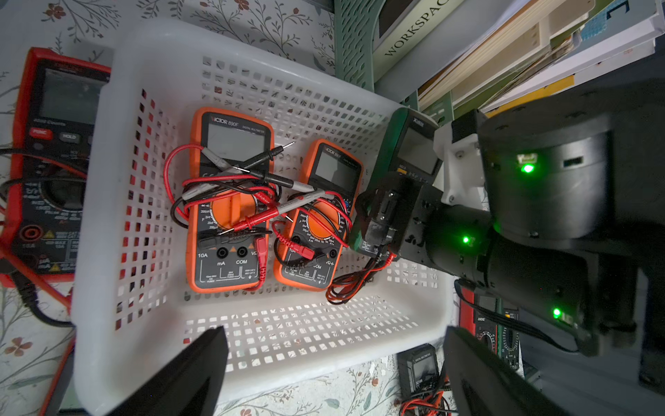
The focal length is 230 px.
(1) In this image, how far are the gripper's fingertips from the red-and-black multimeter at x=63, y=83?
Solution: 27.3 cm
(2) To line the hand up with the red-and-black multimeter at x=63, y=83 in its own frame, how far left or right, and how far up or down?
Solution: 21.4 cm to the left and 8.7 cm up
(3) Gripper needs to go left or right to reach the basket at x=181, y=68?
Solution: left
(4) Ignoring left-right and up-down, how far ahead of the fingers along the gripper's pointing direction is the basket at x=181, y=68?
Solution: 15.2 cm
